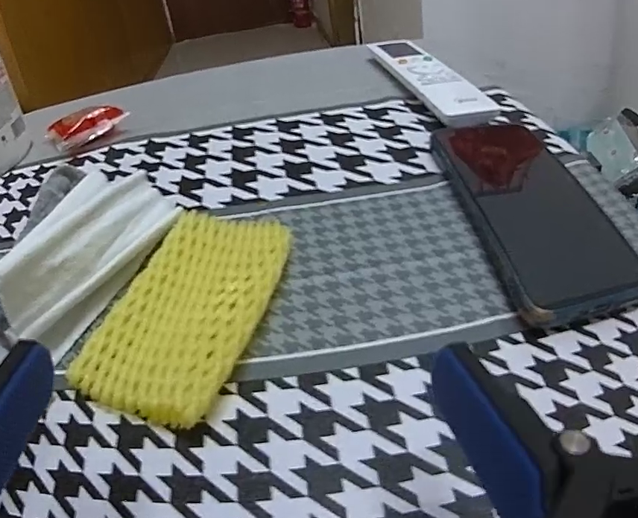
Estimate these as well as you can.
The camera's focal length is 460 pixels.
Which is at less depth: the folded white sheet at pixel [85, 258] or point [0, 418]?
Point [0, 418]

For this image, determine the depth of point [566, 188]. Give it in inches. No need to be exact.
Roughly 9 in

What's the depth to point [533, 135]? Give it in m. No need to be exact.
Roughly 0.28 m

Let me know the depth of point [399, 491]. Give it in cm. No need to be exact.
Roughly 14 cm

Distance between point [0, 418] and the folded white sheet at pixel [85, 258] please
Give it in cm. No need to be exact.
Roughly 14 cm

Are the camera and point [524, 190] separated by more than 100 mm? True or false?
True

